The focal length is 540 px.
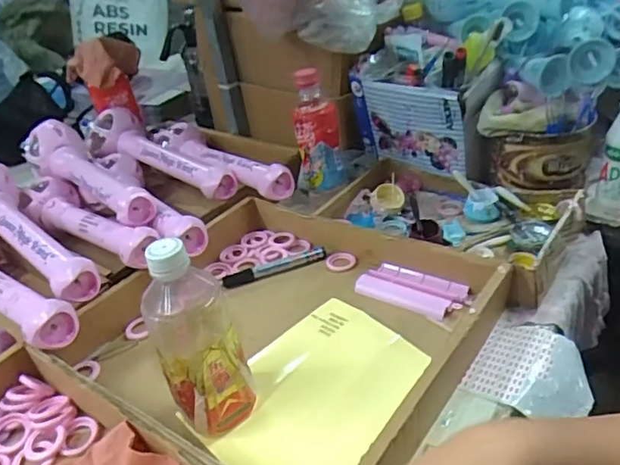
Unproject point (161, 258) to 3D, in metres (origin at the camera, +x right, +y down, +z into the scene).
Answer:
(-0.111, 0.019, 0.408)

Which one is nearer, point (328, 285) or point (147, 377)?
point (147, 377)

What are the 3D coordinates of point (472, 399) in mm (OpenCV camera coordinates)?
(148, 152, 494)

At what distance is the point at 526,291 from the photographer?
0.585 meters

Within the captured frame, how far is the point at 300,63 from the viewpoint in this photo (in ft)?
2.734

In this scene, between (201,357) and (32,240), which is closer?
(201,357)

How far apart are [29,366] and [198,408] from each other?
20.8cm

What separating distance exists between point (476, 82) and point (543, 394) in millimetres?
412

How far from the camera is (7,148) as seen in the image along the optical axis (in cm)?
102.9

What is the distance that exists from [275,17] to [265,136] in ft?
1.031

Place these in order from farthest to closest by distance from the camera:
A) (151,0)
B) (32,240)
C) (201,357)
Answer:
(151,0) → (32,240) → (201,357)

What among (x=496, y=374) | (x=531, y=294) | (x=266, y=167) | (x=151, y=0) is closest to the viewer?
(x=496, y=374)

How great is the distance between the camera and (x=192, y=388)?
456mm

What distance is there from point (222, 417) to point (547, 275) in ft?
1.197

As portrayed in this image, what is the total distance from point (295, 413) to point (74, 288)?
28.6 centimetres

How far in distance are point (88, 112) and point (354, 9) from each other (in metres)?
0.764

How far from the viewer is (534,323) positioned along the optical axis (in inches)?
22.16

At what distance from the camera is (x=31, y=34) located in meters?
1.929

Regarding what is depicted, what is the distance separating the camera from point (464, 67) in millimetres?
679

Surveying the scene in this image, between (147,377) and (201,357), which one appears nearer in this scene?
(201,357)

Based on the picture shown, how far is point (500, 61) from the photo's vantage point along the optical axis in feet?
2.452

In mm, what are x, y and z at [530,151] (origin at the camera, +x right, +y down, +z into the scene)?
(286, -106, 701)

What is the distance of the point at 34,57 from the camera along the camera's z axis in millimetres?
2005
